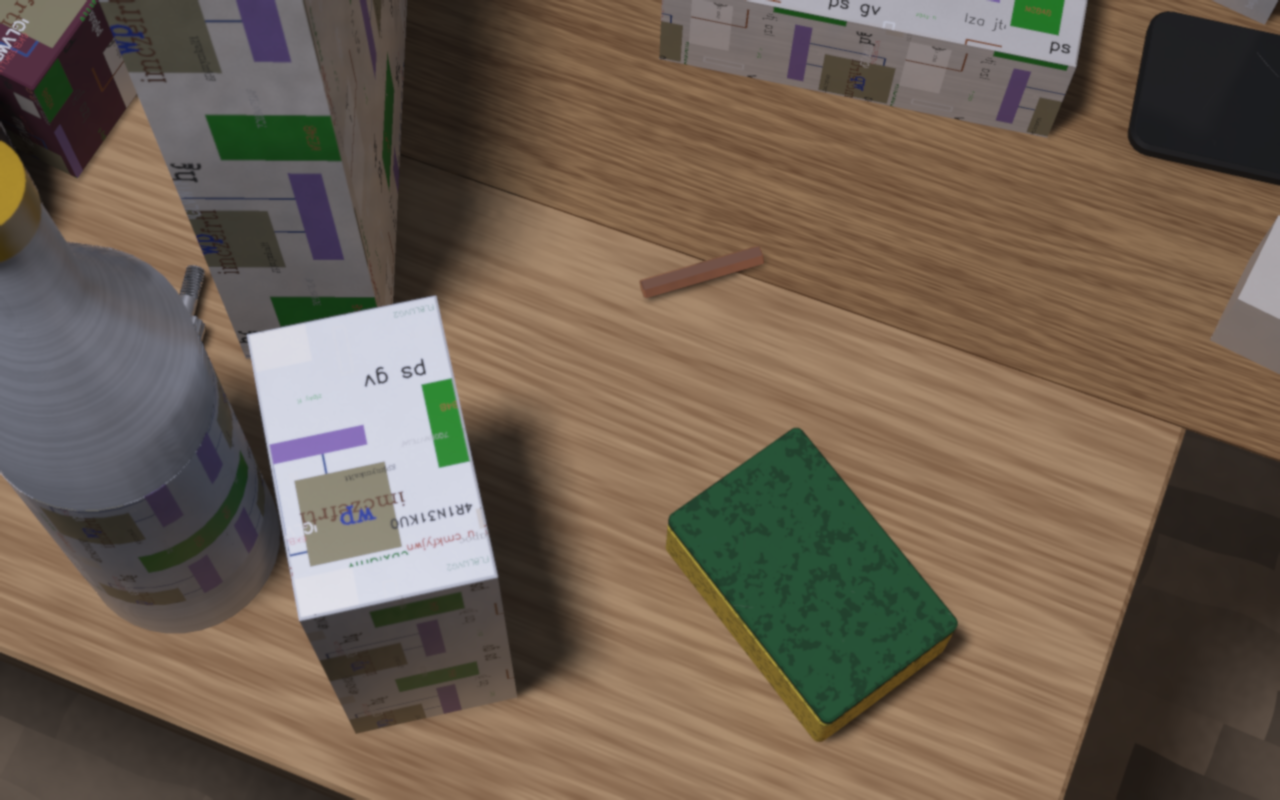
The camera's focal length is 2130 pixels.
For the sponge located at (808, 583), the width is 6.9 cm.
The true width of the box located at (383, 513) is 6.1 cm.
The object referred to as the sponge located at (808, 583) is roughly 10.0 cm long.
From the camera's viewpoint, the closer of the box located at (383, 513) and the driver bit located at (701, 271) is the box.
